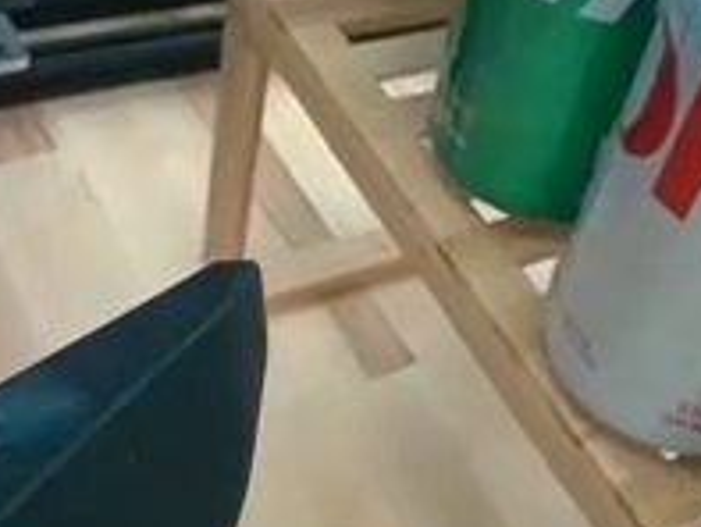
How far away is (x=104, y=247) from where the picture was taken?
19.98 inches

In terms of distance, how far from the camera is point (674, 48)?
208 millimetres

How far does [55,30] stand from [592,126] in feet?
1.23

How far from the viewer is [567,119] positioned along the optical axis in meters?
0.28

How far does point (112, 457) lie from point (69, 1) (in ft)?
1.76

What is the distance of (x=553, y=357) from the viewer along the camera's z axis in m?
0.27

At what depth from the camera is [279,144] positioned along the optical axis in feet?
1.86

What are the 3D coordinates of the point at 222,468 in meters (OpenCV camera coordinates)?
(-0.010, 0.016, 0.098)

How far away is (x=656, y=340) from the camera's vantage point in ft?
0.78

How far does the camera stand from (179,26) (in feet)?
1.91

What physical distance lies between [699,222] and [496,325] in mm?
83

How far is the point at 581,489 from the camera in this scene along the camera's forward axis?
0.27 m

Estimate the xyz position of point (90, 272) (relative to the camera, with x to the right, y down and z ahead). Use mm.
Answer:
(-103, 2, 496)

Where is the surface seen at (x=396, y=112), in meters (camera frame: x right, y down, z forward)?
(0.014, -0.044, 0.333)

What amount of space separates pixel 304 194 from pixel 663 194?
33.9 cm

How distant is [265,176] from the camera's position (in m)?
0.55
